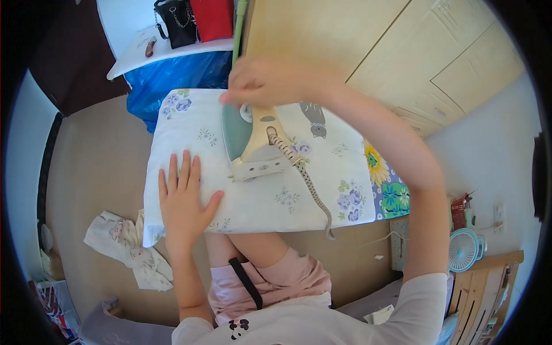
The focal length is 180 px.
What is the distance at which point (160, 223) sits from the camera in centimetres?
28.2

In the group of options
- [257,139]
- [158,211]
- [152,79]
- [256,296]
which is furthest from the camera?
[152,79]

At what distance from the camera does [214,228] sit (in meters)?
0.289

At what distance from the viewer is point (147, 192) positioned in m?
0.268

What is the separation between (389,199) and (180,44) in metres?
0.795

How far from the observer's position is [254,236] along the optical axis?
405mm

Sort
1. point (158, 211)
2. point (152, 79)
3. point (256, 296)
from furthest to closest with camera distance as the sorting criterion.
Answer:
point (152, 79) → point (256, 296) → point (158, 211)

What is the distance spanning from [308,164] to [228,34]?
50.1cm

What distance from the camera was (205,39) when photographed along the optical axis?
0.429 m

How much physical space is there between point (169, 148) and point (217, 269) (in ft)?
1.094

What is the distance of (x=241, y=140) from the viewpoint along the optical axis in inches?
11.34

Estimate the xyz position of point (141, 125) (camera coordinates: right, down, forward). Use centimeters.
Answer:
(-92.6, -35.2, 92.4)

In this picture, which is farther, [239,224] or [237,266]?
[237,266]

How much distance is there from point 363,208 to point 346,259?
64.8 cm

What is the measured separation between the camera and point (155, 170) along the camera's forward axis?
0.281 metres

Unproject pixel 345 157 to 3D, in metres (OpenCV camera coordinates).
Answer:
(0.162, -0.044, 0.388)

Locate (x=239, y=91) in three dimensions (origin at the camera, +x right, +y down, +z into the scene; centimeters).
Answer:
(-4.4, -10.2, 19.3)

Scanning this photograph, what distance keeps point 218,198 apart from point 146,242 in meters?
0.198

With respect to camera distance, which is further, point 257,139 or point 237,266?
point 237,266

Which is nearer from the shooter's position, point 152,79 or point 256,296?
point 256,296

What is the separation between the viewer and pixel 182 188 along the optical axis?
26.9 centimetres

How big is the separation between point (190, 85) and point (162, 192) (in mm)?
454

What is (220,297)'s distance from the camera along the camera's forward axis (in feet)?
1.302
